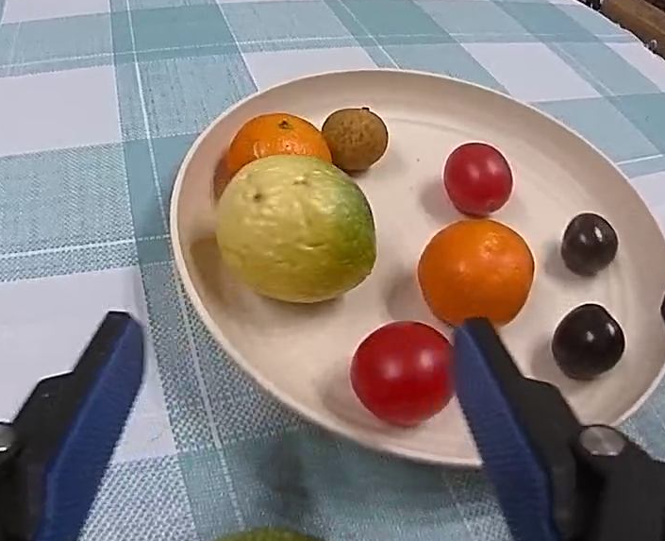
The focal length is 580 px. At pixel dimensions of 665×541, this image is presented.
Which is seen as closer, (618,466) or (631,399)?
(618,466)

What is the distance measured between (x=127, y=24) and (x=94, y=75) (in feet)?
0.247

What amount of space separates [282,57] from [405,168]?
0.446 feet

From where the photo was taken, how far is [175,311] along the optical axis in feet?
0.754

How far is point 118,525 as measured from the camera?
17.0 cm

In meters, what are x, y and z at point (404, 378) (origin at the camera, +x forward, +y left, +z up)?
(0.188, -0.024, -0.036)

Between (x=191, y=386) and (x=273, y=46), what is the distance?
0.261m

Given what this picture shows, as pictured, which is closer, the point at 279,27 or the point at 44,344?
the point at 44,344

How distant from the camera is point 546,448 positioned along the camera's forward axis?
8.0 centimetres

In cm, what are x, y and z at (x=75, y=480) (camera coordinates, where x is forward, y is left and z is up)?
(7.5, 3.6, -3.2)

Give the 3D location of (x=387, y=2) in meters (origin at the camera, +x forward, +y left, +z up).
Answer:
(0.454, -0.049, 0.225)

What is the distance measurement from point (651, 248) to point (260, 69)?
0.258 m

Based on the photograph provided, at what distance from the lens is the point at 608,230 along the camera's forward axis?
253 millimetres

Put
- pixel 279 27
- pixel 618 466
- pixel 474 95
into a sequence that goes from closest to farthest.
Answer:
1. pixel 618 466
2. pixel 474 95
3. pixel 279 27

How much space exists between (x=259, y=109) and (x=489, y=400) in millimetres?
222

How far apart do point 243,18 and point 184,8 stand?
4.9cm

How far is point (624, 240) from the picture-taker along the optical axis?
26.8 cm

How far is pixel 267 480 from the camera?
0.626 ft

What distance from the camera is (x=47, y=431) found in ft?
0.250

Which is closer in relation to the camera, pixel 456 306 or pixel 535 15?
pixel 456 306

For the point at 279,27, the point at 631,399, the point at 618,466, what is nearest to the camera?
the point at 618,466

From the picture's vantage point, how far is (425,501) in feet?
0.633

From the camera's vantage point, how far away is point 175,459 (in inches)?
7.47
